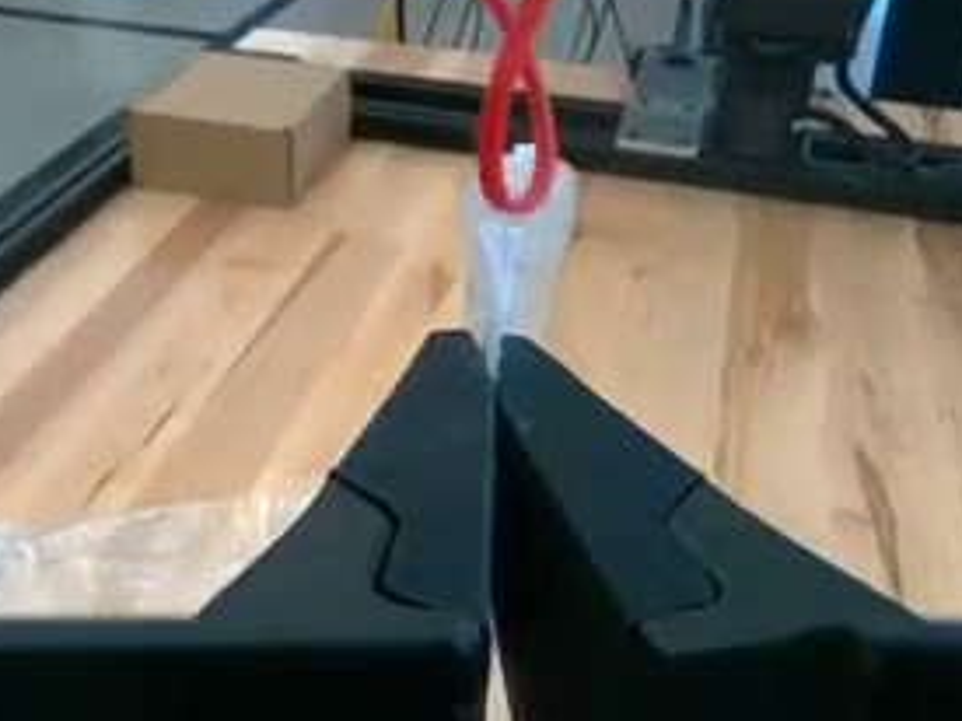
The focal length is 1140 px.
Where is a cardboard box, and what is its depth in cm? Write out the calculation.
Pixel: (239, 131)
Edges: (127, 117), (346, 139)
Size in the image = sqrt((346 - 127)**2 + (139 - 117)**2) = 220 px
Physical size ~ 13.8 cm
Distance from the camera = focal length * physical size / size in the image = 1140 * 13.8 / 220 = 71.5 cm
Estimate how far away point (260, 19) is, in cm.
326.5
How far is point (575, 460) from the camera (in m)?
0.08
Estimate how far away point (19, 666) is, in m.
0.03
